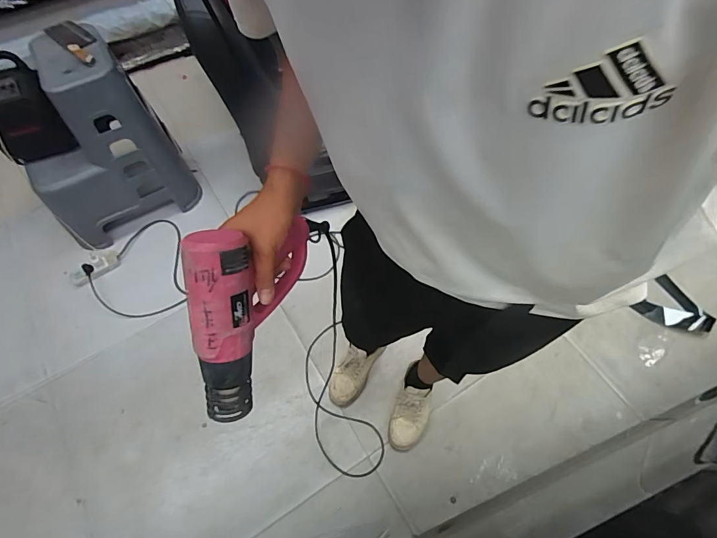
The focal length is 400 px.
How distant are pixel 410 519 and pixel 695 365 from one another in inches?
42.21

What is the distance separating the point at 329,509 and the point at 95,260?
117.8 cm

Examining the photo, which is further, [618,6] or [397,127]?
[397,127]

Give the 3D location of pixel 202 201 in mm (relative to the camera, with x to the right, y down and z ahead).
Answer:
(-641, -279, 1692)

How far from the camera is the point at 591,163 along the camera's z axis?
194 millimetres

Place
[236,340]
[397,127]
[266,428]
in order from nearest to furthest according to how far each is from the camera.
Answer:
1. [397,127]
2. [236,340]
3. [266,428]

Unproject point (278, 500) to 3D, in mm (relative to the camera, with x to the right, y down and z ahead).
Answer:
(-231, 677, 1168)

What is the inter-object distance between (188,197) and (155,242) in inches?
9.05

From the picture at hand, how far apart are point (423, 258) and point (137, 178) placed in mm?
1500

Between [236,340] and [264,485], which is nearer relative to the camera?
[236,340]

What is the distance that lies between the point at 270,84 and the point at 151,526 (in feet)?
4.252

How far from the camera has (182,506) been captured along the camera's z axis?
1.148 meters

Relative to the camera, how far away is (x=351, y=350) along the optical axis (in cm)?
126.6

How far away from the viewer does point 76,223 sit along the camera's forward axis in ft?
4.753

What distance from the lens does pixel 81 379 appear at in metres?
1.357

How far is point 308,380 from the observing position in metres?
1.330

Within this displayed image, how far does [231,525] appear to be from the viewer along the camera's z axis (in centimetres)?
112.0

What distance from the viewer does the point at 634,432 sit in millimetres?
792

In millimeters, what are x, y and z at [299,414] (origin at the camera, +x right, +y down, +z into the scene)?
(-193, 476, 1316)

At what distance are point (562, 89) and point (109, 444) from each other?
149.9 cm

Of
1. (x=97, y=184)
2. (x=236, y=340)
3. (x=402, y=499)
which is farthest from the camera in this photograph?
(x=97, y=184)

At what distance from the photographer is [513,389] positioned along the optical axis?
1.316 metres

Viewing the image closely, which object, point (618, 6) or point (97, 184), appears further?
point (97, 184)
